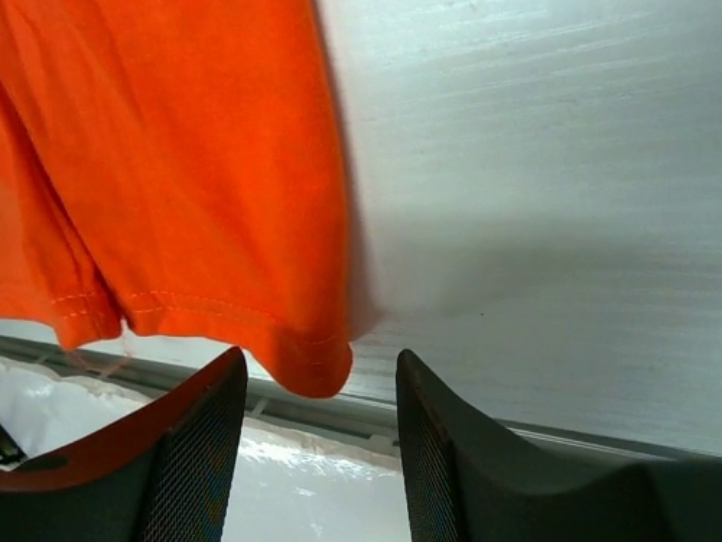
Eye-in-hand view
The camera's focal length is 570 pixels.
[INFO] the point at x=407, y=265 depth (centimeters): 14
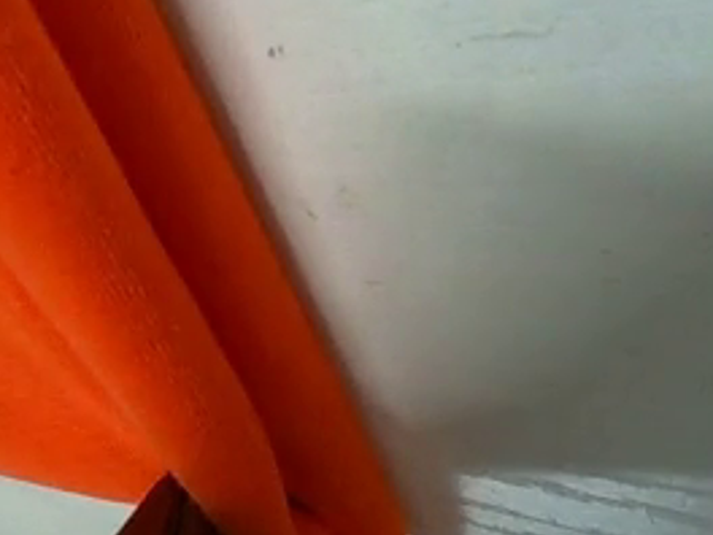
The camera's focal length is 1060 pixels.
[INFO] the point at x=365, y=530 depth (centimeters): 11
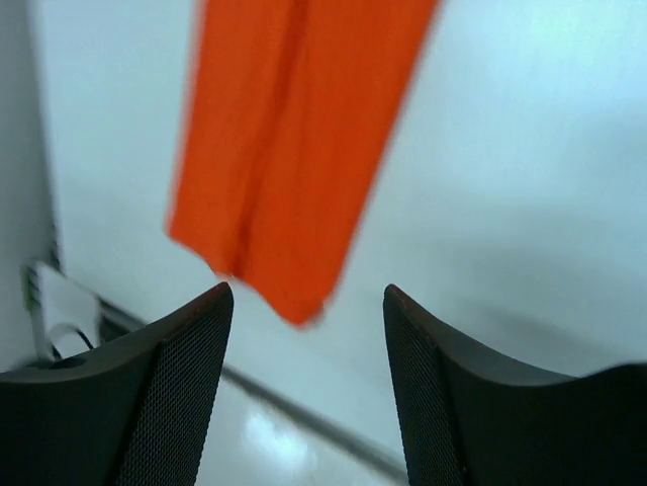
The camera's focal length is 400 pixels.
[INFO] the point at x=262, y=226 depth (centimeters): 35
